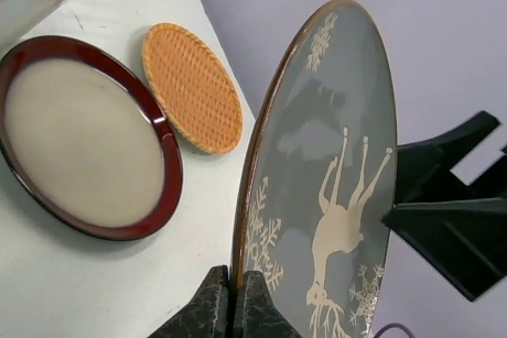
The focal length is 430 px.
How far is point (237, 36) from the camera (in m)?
0.725
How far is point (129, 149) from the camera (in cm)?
45.4
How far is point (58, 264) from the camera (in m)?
0.354
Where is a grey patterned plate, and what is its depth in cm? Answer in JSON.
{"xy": [315, 194], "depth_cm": 20.7}
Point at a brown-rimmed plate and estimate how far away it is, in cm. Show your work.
Position in the image: (32, 51)
Endpoints: (4, 57), (168, 220)
Size in pixels = √((168 - 4)² + (220 - 57)²) = 231 px
Real size ≈ 19.9 cm
Distance from the camera = focal length × real size / size in pixels = 430 × 19.9 / 231 = 37.0 cm
